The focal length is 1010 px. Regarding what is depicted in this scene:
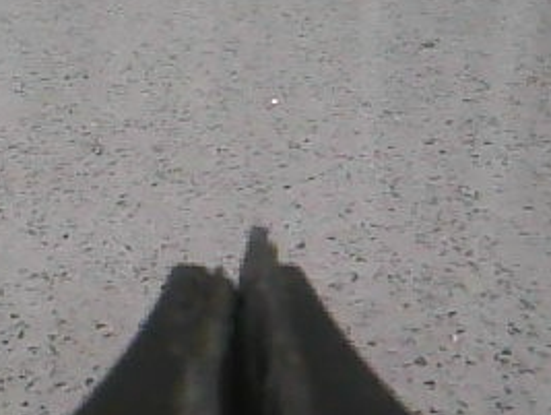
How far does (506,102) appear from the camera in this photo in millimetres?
369

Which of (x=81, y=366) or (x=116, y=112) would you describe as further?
(x=116, y=112)

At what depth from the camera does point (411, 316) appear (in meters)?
0.256

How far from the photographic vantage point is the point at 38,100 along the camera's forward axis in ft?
1.187

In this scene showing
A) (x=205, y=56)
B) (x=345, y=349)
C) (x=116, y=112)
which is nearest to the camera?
(x=345, y=349)

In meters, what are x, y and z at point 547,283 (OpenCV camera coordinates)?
(0.071, 0.019, 0.269)

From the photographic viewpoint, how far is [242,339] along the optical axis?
0.111 m

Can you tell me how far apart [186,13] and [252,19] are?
0.031 metres

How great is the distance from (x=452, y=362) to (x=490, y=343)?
1.2 cm

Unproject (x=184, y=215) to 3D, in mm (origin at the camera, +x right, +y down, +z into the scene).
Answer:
(-26, 2, 295)

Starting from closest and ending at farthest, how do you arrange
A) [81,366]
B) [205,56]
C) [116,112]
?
[81,366] → [116,112] → [205,56]

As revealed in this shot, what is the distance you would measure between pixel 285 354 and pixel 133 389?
0.015m

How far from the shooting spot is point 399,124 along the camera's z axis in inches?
13.80

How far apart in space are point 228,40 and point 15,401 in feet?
0.739

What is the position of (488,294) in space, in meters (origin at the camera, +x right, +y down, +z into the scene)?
(0.054, 0.022, 0.265)

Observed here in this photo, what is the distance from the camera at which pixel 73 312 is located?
255 mm

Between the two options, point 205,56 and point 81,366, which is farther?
point 205,56

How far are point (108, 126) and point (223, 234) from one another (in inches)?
3.15

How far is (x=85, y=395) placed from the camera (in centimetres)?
22.9

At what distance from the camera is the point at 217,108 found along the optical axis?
36.0 cm

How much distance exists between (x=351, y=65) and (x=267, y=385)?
0.310m

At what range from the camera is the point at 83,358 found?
239mm
